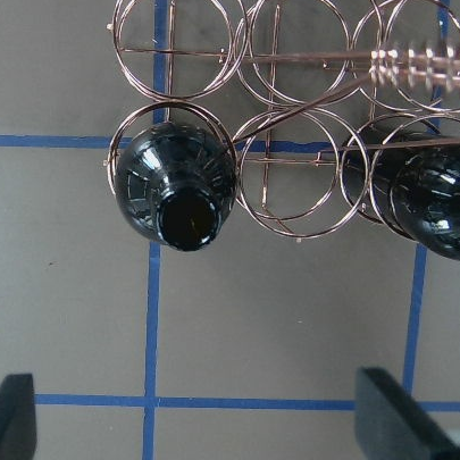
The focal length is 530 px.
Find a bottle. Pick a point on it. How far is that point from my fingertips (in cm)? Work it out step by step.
Where the fingertips would meet: pixel (192, 381), depth ≈ 16.0 cm
Bottle: pixel (186, 184), depth ≈ 20.7 cm
Ahead = object depth - fingertip depth = 20.7 - 16.0 = 4.7 cm
Right of the fingertips ≈ 0.1 cm
Down from the fingertips ≈ -6.0 cm
Total distance = √(ahead² + right² + down²) = √(4.7² + 0.1² + (-6.0)²) = 7.6 cm
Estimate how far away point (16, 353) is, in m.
0.481
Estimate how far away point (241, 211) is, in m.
0.462
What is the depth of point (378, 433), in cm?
13.1
